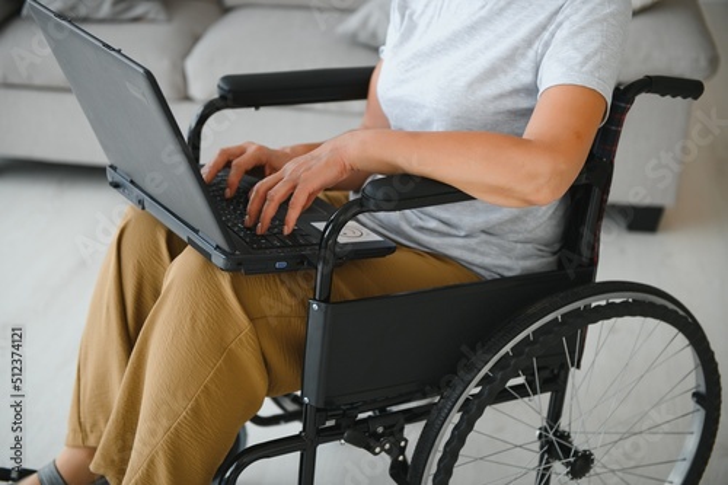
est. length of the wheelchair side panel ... 0.49 m
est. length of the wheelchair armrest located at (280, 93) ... 0.34 m
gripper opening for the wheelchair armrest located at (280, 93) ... 0.06 m
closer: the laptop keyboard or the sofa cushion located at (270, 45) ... The laptop keyboard
